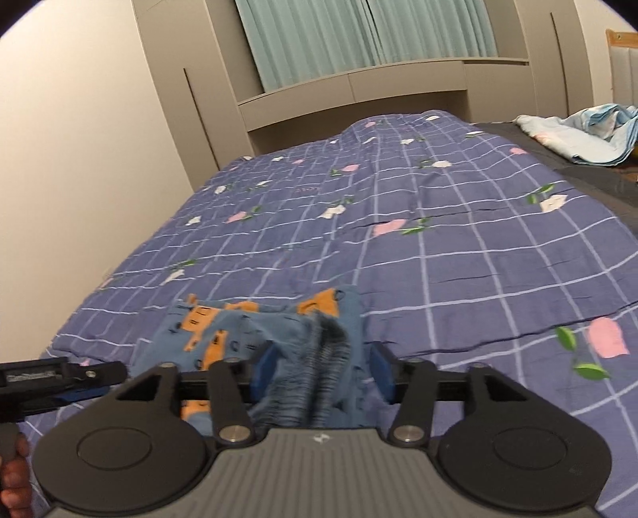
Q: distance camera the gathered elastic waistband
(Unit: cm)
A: 18.9 cm
